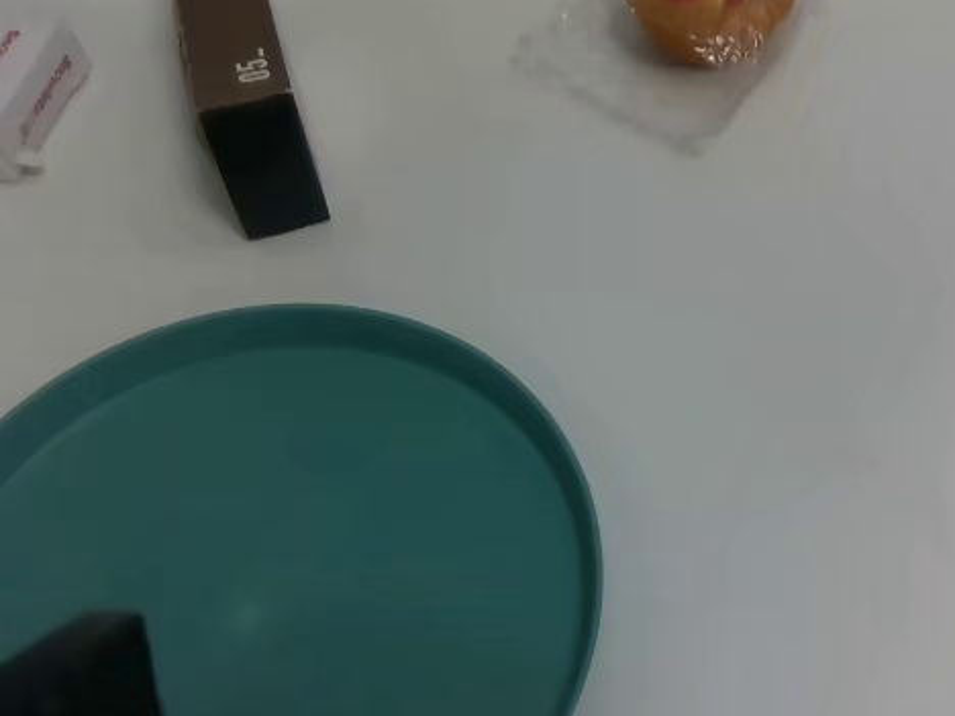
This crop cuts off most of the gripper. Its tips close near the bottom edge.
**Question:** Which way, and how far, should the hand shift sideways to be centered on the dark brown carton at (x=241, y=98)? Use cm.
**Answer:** left: 13.8 centimeters

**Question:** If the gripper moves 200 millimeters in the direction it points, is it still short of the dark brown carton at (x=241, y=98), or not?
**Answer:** yes

